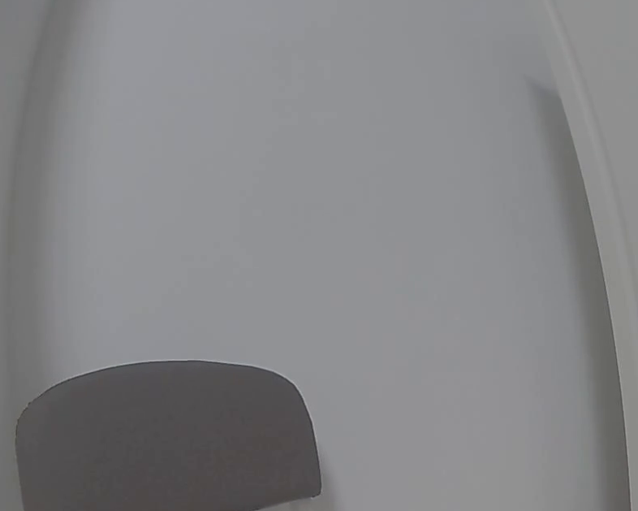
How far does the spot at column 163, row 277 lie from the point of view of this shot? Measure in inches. approximately 26.9 inches
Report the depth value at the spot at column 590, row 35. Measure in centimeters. approximately 80.2 centimeters
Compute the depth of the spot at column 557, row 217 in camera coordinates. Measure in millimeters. approximately 1059 millimeters
